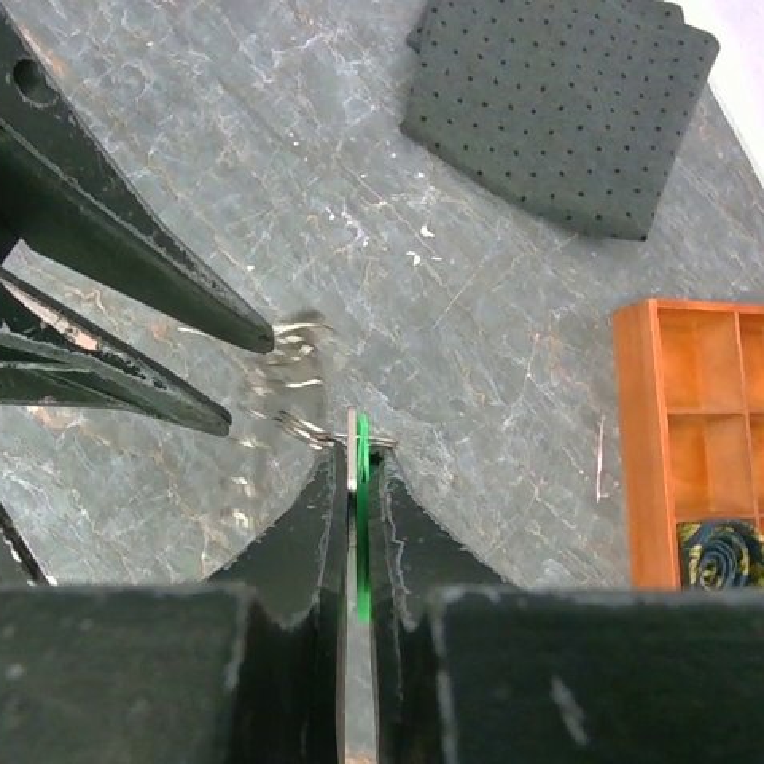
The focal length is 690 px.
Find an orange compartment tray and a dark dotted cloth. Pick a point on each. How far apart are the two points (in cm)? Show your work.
Orange compartment tray: at (734, 373), depth: about 56.6 cm
Dark dotted cloth: at (556, 91), depth: about 55.9 cm
Gap in the image plane: about 27.4 cm
Depth gap = 56.6 - 55.9 = 0.7 cm
Total distance = sqrt(gap in the image plane^2 + depth gap^2) = sqrt(27.4^2 + 0.7^2) = 27.4 cm
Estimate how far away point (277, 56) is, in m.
0.52
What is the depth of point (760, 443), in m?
0.61
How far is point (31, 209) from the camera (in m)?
0.16
